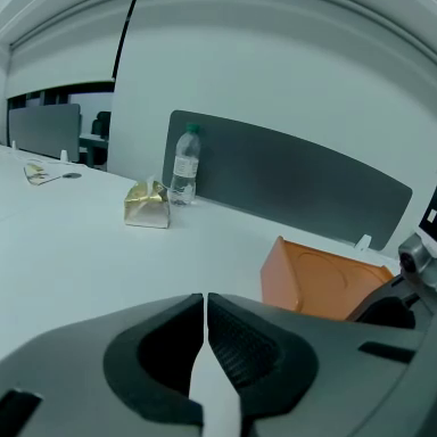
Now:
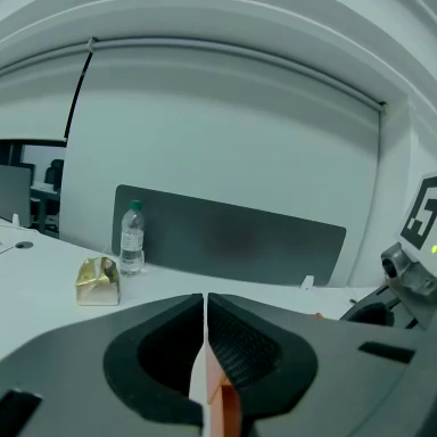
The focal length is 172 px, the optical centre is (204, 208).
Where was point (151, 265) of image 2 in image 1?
[202, 199]
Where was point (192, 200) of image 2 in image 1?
[255, 130]
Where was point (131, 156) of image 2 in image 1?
[183, 92]
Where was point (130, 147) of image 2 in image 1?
[182, 83]
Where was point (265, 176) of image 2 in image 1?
[329, 123]
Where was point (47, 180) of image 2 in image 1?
[94, 131]
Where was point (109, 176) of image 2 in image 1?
[160, 114]
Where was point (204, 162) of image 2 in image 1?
[263, 100]
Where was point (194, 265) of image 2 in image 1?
[247, 204]
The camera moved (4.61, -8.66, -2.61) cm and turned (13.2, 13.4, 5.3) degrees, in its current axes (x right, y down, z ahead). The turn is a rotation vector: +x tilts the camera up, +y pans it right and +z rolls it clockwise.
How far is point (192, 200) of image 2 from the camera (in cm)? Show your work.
Same point in image 1: (255, 130)
Lens distortion: too large to triangulate
Estimated depth ≈ 49.8 cm
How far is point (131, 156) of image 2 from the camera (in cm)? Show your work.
Same point in image 1: (183, 92)
Lens distortion: too large to triangulate
Estimated depth ≈ 74.6 cm
